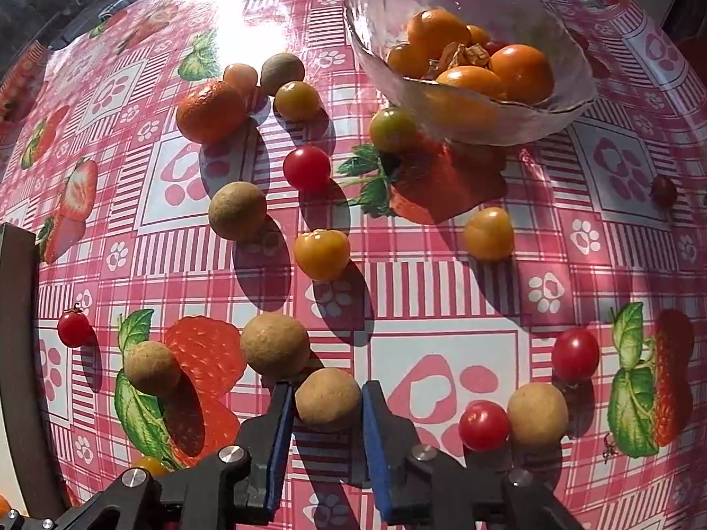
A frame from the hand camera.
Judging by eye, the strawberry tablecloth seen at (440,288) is 12.9 cm from the camera.
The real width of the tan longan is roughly 2.3 cm.
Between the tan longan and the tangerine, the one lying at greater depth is the tangerine.
